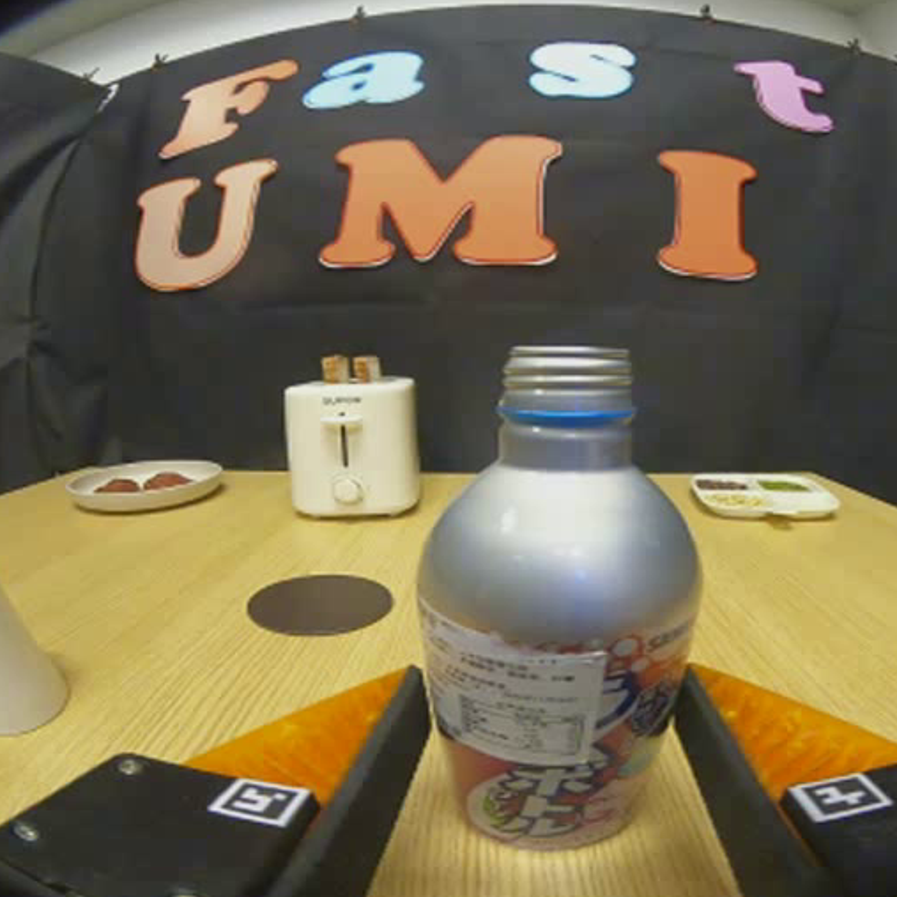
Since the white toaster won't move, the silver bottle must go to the left in the image to meet it.
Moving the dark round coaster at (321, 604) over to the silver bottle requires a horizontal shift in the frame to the right.
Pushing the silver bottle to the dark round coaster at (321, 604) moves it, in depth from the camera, farther
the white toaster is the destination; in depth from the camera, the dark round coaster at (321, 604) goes farther
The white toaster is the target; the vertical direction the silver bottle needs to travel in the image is up.
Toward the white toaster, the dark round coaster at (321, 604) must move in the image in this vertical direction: up.
